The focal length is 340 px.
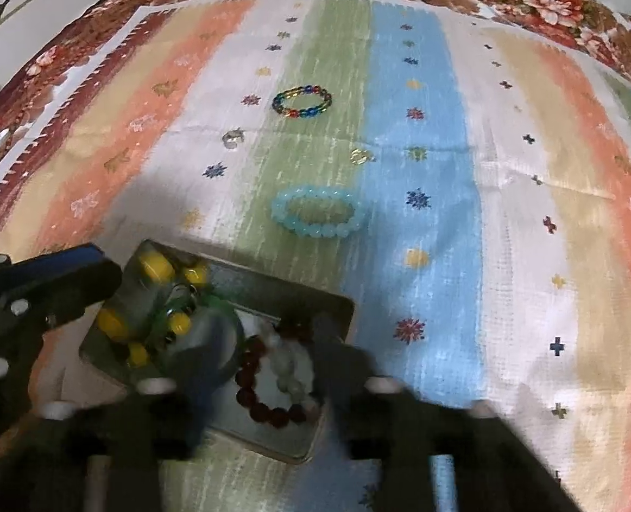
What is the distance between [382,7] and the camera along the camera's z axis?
0.472 m

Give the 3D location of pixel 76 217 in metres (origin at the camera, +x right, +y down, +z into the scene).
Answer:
(-0.244, -0.038, 0.277)

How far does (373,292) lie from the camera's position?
24.7cm

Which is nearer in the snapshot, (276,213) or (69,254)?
(69,254)

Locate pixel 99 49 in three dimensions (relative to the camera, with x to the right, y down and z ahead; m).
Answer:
(-0.431, -0.429, 0.481)

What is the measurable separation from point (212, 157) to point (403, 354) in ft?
0.833

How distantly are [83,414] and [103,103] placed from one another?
48.7 cm

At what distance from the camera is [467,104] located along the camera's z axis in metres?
0.343

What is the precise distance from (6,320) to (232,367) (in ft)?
0.510

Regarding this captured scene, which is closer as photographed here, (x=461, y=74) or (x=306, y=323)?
(x=306, y=323)

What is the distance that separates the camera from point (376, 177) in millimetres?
297

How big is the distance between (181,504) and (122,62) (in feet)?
2.055

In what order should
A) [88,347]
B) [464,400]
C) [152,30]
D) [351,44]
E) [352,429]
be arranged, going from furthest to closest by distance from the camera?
[152,30]
[351,44]
[464,400]
[88,347]
[352,429]

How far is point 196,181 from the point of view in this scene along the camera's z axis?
0.299 meters

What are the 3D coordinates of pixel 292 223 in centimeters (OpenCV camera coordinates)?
(-1.9, -2.7, 27.6)

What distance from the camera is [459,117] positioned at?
1.093 feet

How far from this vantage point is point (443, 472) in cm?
16.8

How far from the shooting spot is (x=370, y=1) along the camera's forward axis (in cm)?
48.5

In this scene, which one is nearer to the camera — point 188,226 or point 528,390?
point 528,390

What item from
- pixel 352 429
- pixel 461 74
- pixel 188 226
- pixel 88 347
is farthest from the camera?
pixel 461 74

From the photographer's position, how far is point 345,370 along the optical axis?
0.089 m

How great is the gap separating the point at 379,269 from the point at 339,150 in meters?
0.130

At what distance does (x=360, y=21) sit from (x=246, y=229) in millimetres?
419
